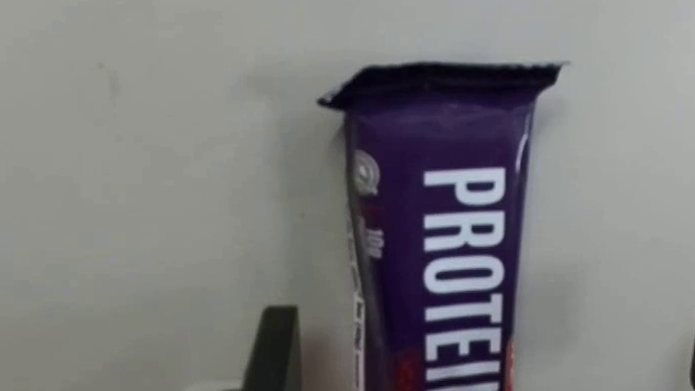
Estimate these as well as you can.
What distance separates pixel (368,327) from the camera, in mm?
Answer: 165 millimeters.
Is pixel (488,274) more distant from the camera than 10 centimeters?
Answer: Yes
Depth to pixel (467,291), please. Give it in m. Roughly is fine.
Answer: Roughly 0.15 meters.
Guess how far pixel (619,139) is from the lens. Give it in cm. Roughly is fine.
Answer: 17 centimeters, roughly.
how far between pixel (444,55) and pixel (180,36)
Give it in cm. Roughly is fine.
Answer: Looks like 6 centimeters.
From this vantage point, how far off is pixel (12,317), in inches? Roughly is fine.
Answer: 7 inches, roughly.
